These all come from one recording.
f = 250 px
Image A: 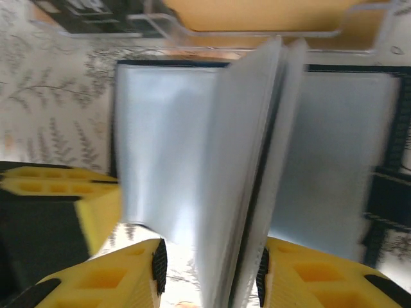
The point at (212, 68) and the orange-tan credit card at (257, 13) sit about 3 centimetres from each other.
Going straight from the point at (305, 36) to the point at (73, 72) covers 17 centimetres.
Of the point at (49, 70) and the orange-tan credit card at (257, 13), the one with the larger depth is the point at (49, 70).
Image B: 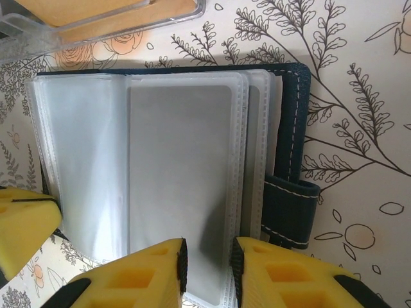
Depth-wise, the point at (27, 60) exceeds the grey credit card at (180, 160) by 7 centimetres.
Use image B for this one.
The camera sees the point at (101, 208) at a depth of 13 centimetres.
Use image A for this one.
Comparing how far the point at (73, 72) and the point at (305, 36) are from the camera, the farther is the point at (73, 72).
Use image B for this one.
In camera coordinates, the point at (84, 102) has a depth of 13 centimetres.
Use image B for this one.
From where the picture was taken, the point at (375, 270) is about 8 centimetres away.
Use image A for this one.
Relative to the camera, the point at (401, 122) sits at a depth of 10 centimetres.
